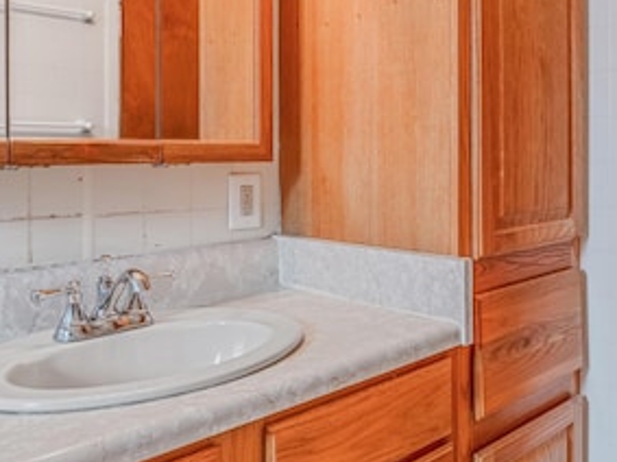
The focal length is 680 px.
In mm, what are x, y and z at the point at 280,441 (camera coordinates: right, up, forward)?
(-32, -284, 961)

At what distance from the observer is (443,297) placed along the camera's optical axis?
1241mm

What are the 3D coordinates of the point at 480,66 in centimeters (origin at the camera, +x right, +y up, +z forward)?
(31, 30, 119)

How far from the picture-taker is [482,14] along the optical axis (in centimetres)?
119

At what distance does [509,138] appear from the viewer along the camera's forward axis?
1.27 metres

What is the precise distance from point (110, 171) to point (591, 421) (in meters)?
1.16

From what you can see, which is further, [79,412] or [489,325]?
[489,325]

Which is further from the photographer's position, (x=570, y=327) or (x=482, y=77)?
(x=570, y=327)

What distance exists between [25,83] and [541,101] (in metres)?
0.95

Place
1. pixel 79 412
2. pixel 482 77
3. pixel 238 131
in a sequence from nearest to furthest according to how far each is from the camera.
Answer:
pixel 79 412, pixel 482 77, pixel 238 131

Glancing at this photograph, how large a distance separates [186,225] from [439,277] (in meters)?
0.53

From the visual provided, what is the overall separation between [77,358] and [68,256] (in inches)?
8.8

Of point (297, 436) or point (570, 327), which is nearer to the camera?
point (297, 436)

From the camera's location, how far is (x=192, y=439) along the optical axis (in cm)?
87

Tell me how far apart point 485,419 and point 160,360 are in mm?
605

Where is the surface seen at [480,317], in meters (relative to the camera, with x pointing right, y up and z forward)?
(0.32, -0.16, 1.24)

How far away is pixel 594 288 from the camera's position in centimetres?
148

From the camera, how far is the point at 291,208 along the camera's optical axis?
1.56 meters

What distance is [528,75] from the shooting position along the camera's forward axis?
1298 mm

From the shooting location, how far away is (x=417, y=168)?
1266mm

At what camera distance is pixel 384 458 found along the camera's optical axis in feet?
3.62

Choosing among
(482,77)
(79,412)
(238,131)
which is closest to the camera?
(79,412)

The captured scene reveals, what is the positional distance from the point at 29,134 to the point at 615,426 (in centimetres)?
131
